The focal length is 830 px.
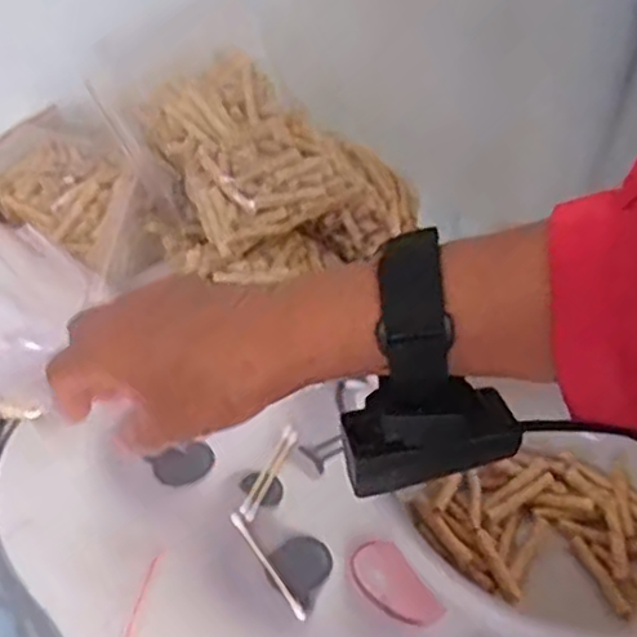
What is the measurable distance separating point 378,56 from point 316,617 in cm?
101.4

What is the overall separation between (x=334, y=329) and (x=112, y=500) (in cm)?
19.5

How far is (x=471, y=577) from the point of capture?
410 millimetres

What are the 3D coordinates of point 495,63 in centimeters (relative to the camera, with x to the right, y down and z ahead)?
(25.3, -36.4, 119.6)

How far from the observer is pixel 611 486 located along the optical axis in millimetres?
452

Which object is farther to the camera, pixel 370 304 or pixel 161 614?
pixel 161 614

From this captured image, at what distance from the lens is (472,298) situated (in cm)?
31.9

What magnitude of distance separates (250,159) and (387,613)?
280mm

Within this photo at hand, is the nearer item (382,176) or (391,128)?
(382,176)

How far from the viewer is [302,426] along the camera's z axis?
0.48 m

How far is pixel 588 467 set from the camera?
46.9 centimetres

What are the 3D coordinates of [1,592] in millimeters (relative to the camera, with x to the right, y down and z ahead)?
(-152, 132, 391)

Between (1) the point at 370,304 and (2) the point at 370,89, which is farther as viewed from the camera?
(2) the point at 370,89

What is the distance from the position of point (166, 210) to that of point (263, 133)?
91 mm

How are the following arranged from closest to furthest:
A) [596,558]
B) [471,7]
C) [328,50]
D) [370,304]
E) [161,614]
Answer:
[370,304] < [161,614] < [596,558] < [471,7] < [328,50]

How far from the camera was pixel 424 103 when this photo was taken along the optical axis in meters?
1.29

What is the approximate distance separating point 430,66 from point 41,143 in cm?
78.7

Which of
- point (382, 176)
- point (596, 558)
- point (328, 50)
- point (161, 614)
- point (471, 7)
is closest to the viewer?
point (161, 614)

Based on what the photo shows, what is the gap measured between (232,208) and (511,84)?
0.81 meters

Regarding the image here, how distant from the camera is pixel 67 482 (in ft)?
1.46

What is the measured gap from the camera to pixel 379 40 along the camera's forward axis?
4.028ft

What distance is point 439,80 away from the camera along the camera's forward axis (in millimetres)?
1251

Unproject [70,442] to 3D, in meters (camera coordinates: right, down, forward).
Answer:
(-0.141, 0.071, 0.466)
